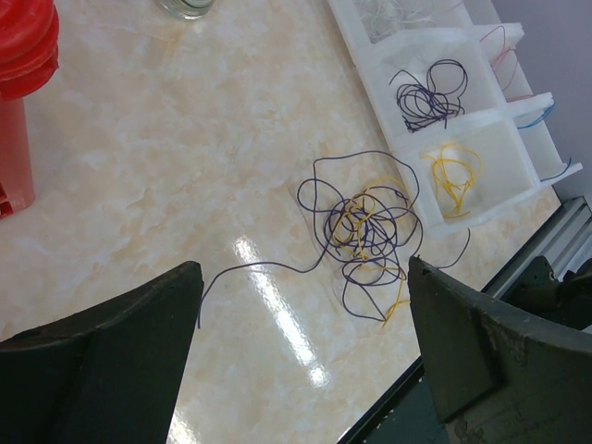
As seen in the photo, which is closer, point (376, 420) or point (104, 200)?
point (104, 200)

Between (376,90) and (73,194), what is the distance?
0.355m

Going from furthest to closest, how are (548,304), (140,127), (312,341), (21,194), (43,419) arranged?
(548,304), (312,341), (140,127), (21,194), (43,419)

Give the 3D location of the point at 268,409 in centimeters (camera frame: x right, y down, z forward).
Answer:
(-3.1, 17.9, 34.4)

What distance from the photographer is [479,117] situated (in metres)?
0.466

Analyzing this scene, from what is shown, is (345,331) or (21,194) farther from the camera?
(345,331)

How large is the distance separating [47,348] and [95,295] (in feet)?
0.894

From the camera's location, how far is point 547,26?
62.0 cm

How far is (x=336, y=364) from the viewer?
15.18 inches

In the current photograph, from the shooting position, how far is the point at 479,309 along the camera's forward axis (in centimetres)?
9.0

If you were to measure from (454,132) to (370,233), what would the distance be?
15.9 centimetres

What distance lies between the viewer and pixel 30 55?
10.2 centimetres

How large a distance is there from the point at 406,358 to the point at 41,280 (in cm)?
38.1

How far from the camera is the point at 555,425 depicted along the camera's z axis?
0.209 ft

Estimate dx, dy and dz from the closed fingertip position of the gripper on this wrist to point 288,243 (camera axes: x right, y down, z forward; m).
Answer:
(-0.015, 0.004, 0.242)

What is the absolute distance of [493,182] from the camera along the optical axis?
20.86 inches

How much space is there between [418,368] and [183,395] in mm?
274

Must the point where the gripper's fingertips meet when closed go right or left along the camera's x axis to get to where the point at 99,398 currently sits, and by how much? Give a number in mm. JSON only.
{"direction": "left", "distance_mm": 44}

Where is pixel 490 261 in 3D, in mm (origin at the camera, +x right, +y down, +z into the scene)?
(284, 58, 537)

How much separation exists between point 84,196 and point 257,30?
0.277 metres

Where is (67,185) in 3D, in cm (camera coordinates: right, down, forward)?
(-20.0, -3.2, 30.7)

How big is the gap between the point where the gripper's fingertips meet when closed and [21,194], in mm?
215

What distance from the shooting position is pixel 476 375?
0.088 metres

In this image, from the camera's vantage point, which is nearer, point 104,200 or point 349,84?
point 104,200

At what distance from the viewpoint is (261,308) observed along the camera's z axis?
1.186 feet

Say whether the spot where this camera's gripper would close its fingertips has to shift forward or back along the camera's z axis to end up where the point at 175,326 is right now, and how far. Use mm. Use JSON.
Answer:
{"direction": "back", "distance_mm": 31}

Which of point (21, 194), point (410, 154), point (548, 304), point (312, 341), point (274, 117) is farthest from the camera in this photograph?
point (548, 304)
